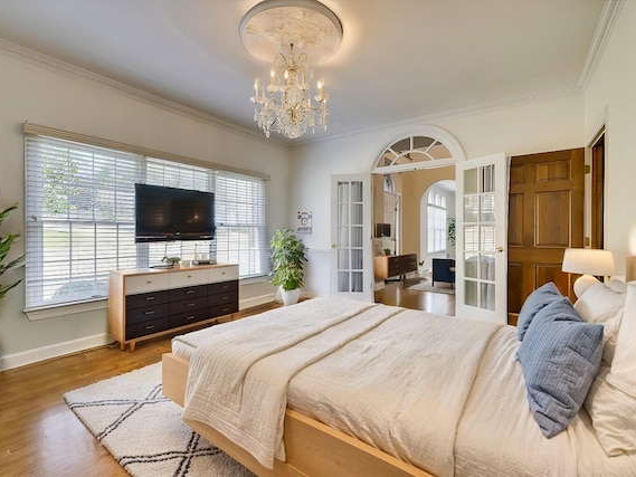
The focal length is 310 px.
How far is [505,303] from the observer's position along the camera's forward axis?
12.5ft

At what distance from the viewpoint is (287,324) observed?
2.15 m

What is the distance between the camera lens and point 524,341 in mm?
1528

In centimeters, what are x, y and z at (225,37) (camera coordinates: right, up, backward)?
(-77, 166, -257)

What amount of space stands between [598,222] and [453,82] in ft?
6.77

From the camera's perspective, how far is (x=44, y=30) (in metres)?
2.47

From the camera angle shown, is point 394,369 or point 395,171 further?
point 395,171

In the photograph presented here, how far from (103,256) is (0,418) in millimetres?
1679

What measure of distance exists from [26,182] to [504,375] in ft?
12.9

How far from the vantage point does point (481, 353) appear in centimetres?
162

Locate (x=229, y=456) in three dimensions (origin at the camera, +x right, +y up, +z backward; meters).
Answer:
(-0.49, -1.21, -1.72)

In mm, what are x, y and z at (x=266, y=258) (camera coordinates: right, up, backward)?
(-899, -350, -5410)

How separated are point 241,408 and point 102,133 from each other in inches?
129

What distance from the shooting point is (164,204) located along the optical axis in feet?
12.2

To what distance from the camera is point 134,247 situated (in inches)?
142

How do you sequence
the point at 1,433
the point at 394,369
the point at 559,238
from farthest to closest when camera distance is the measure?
the point at 559,238, the point at 1,433, the point at 394,369

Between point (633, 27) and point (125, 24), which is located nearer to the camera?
point (633, 27)

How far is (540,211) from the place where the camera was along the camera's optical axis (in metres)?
3.77

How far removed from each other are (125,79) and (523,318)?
414 centimetres

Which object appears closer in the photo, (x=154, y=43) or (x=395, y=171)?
(x=154, y=43)

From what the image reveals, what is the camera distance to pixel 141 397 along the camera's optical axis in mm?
2286

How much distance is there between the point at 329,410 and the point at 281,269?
3819 mm

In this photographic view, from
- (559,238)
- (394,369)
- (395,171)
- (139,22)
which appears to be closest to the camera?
(394,369)
